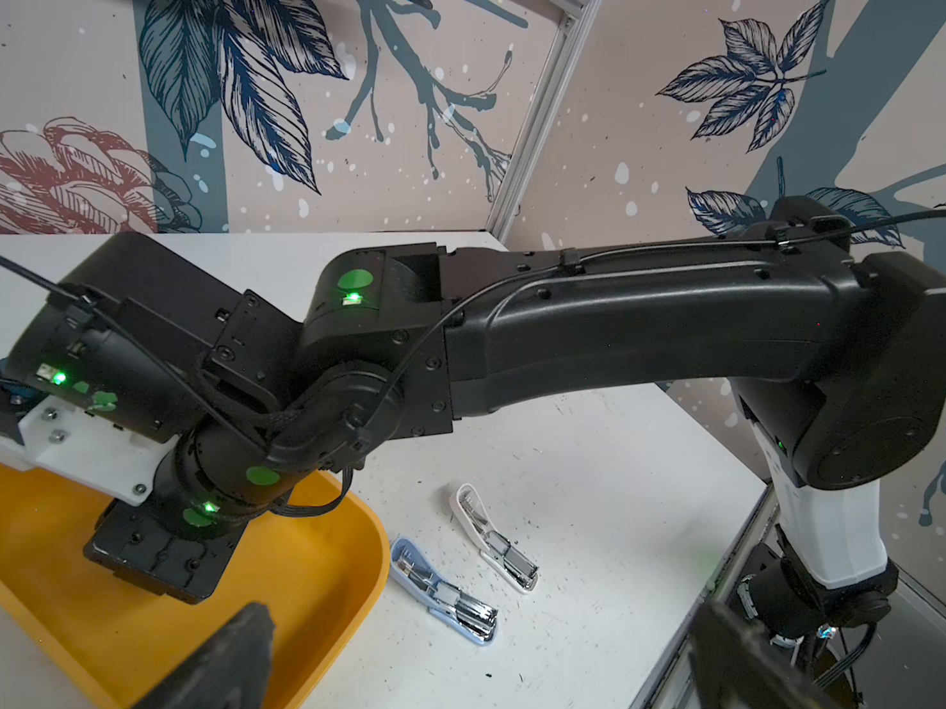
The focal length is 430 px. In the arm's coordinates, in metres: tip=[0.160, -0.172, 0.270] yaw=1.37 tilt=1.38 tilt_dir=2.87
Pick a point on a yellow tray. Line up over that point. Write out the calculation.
Yellow tray: at (14, 521)
Going straight down, the gripper lands: below the picture
Gap right in the picture ≈ -0.233 m
Gap up in the picture ≈ 0.129 m
Picture right, in the arm's axes = (cos(yaw), sin(yaw)) = (cos(1.37), sin(1.37)) = (0.199, 0.980)
Picture up, in the arm's axes = (-sin(yaw), cos(yaw)) = (-0.980, 0.199)
Move = gap right × picture right + gap up × picture up = -0.233 × (0.199, 0.980) + 0.129 × (-0.980, 0.199) = (-0.173, -0.203) m
Goal = tip + move = (0.160, -0.172) + (-0.173, -0.203) = (-0.013, -0.375) m
Distance to move = √((-0.173)² + (-0.203)²) = 0.267 m
Lined up already (within 0.02 m)? 0.267 ≥ 0.02, so no
